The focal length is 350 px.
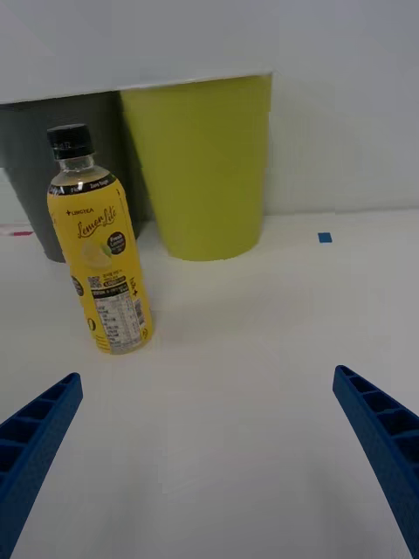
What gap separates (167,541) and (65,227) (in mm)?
226

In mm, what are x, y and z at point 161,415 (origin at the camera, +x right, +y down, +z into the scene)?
(-35, 107, 274)

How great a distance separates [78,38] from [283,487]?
63.8 centimetres

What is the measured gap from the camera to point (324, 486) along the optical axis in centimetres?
21.6

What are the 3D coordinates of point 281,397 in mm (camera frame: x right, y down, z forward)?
(61, 94, 279)

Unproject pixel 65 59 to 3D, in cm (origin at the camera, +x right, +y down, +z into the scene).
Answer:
(-22.4, -35.3, 53.8)

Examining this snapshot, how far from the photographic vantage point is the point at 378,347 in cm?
31.8

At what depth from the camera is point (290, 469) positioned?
22.7 centimetres

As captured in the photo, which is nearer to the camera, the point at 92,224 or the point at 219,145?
the point at 92,224

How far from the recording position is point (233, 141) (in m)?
0.410

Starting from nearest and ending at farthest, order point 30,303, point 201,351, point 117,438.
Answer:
1. point 117,438
2. point 201,351
3. point 30,303

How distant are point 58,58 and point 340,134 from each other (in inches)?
18.32

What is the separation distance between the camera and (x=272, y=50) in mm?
495

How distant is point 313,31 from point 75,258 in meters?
0.463

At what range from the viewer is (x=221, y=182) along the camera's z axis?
0.435 m

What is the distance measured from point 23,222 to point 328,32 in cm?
64.6

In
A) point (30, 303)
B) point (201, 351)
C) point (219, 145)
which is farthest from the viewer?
point (30, 303)

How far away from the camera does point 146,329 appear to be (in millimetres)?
347

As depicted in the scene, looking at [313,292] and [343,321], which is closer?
[343,321]

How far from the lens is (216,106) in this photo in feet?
1.245

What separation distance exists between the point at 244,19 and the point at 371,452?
56.5cm

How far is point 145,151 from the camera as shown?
0.436 metres

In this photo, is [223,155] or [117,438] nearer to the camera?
[117,438]
